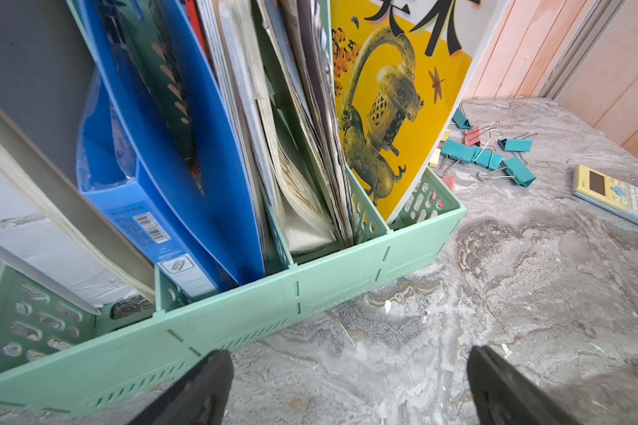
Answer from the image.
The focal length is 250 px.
### How should I move, left or right, to get my gripper in line with the blue folder at <232, 243>?
Left

### Right or left: which way to slide the gripper toward the mint-green file holder at <122, 360>?
Left

### Quick one: depth of the mint-green file holder at <122, 360> (inches)? A rough figure will do.
Approx. 6 in

### What's the straight-line gap from fingertip to the yellow book cover at <407, 33> (inches)? A rough figure will do.
Approx. 9 in

### In the picture from the camera on the wrist, what's the up/down difference between the mint-green file holder at <122, 360> and the gripper's direction line (inches)? A rough figure will do.
Down 2 in

### how far till the fingertips are even with the blue folder at <232, 243>
I need it in inches. A rough figure will do.
Approx. 3 in

